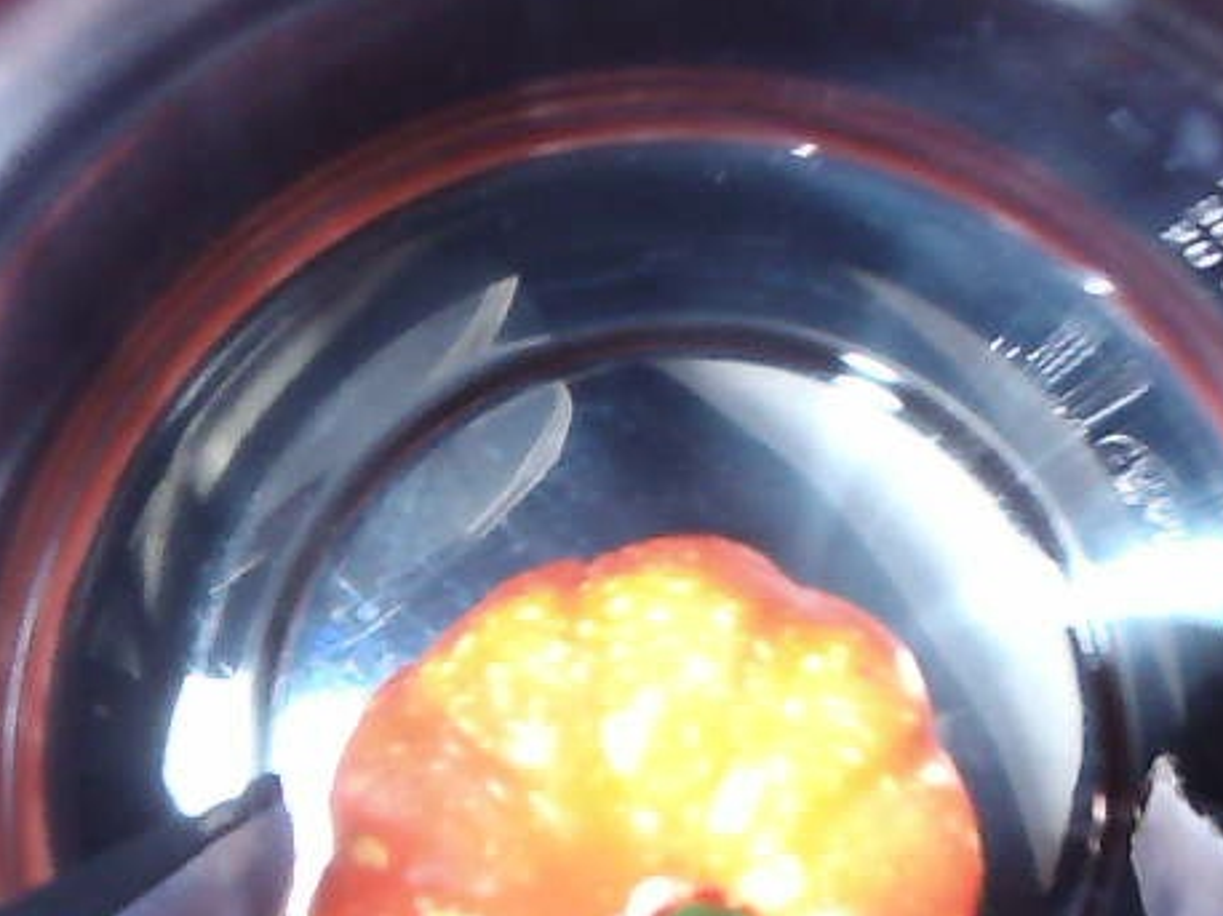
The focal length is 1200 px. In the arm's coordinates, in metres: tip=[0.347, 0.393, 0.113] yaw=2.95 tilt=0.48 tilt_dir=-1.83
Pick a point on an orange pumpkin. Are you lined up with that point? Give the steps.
Orange pumpkin: at (650, 858)
Going straight down, the gripper lands at: (720, 806)
Error right in the image ≈ -0.007 m
Error up in the image ≈ -0.003 m
Image right, in the arm's axes = (cos(yaw), sin(yaw)) = (cos(2.95), sin(2.95)) = (-0.982, 0.190)
Image up, in the arm's axes = (-sin(yaw), cos(yaw)) = (-0.190, -0.982)
Move = error right × image right + error up × image up = -0.007 × (-0.982, 0.190) + (-0.003) × (-0.190, -0.982) = (0.007, 0.002) m
Target = tip + move = (0.347, 0.393) + (0.007, 0.002) = (0.354, 0.395) m
Length of the move = √(0.007² + 0.002²) = 0.007 m
Lined up (within 0.02 m)? 0.007 < 0.02, so yes
